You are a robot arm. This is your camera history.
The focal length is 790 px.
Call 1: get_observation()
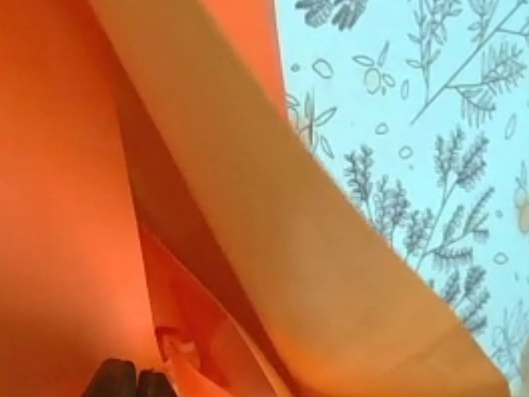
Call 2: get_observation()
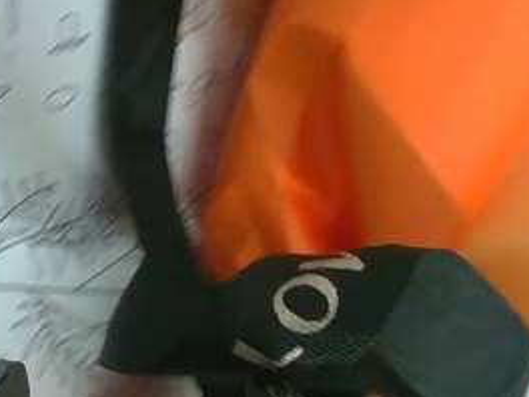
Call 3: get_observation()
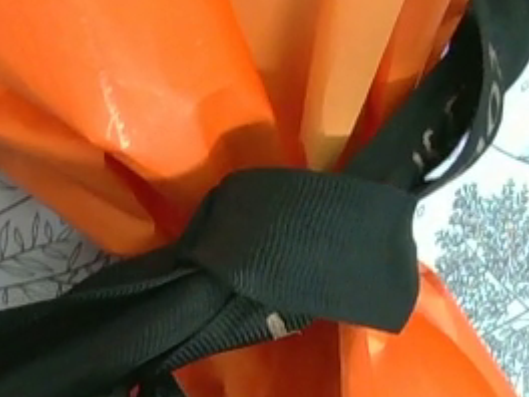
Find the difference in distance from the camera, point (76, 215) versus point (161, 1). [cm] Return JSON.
{"estimate_cm": 2.4}

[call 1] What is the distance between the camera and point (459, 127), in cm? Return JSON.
{"estimate_cm": 30.3}

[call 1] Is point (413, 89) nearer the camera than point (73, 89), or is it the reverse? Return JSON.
{"estimate": "point (73, 89)"}

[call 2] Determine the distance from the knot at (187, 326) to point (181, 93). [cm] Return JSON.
{"estimate_cm": 6.0}

